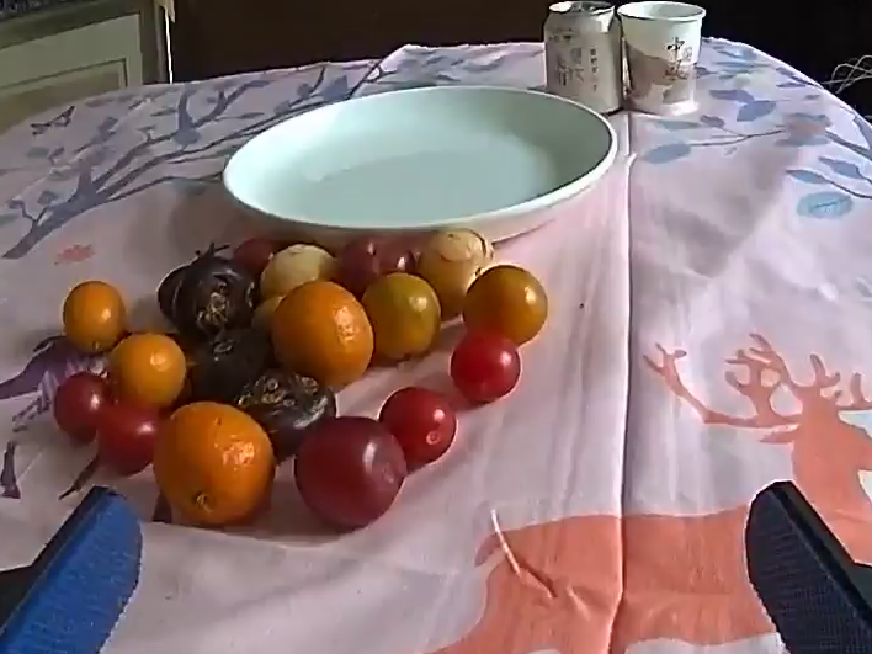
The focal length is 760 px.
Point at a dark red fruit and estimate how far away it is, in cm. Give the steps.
Pixel: (416, 415)
Edges: (402, 388), (444, 452)
Size in the image = sqrt((444 - 402)^2 + (452 - 388)^2) = 77 px
Real size: about 2.9 cm
Depth = focal length * real size / size in the image = 760 * 2.9 / 77 = 28.6 cm
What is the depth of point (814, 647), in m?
0.082
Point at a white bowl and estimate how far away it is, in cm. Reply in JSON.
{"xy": [485, 159], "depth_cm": 53.6}
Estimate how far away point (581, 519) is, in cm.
24.9
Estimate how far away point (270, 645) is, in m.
0.212
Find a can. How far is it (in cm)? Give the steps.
Pixel: (580, 31)
Edges: (546, 57), (621, 57)
Size in the image = 621 - 546 = 75 px
Real size: about 6.1 cm
Depth = focal length * real size / size in the image = 760 * 6.1 / 75 = 61.8 cm
